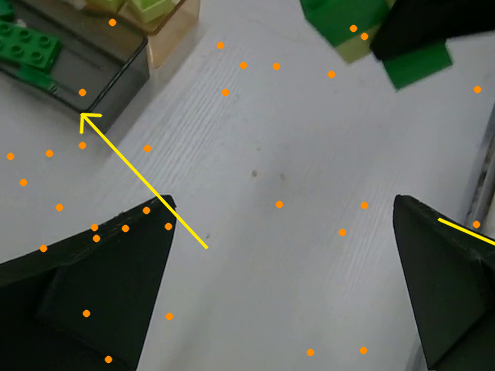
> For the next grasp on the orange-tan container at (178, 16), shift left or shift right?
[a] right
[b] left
b
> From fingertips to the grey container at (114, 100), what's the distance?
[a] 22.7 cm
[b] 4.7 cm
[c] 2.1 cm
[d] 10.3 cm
a
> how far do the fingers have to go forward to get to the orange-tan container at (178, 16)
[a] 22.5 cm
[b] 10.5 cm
a
